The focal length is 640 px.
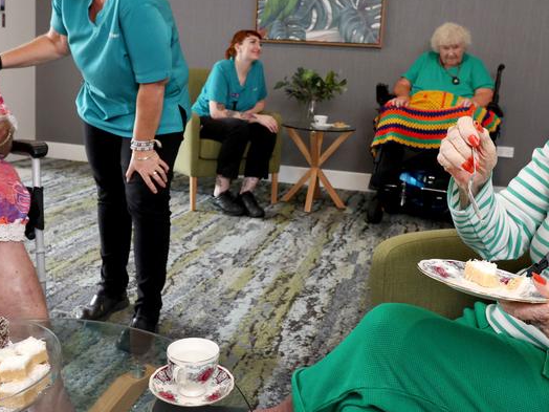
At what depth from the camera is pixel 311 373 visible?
1.11 m

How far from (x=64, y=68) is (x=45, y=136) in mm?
636

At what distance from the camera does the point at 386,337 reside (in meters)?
1.02

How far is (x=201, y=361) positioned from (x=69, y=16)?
54.3 inches

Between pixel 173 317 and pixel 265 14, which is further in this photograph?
pixel 265 14

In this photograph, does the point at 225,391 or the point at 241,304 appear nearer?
the point at 225,391

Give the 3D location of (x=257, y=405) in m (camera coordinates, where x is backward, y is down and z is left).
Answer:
(-1.81, 0.56, 0.05)

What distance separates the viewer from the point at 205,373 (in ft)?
3.51

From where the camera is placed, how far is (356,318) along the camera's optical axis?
8.13ft

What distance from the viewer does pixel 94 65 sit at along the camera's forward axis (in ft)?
6.40

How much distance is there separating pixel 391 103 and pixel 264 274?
162cm

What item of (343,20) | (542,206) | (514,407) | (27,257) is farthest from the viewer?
(343,20)

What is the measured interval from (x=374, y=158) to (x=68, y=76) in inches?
107

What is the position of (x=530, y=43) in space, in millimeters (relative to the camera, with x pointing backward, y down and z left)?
(-4573, -1178, -1858)

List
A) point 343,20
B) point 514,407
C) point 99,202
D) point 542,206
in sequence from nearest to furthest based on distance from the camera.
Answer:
point 514,407
point 542,206
point 99,202
point 343,20

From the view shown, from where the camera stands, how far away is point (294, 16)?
494 cm

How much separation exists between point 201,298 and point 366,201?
2.26 meters

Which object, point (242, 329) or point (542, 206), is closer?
point (542, 206)

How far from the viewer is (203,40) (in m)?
5.19

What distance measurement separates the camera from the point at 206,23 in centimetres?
516

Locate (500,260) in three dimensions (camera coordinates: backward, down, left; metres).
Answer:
(-1.30, 0.11, -0.46)

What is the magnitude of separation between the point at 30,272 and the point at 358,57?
378 centimetres

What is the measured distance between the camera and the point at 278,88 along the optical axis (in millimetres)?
4895
